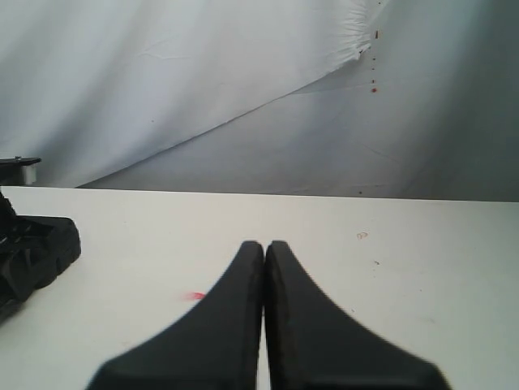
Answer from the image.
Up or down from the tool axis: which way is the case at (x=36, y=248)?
down

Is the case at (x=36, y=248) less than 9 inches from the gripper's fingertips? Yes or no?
no

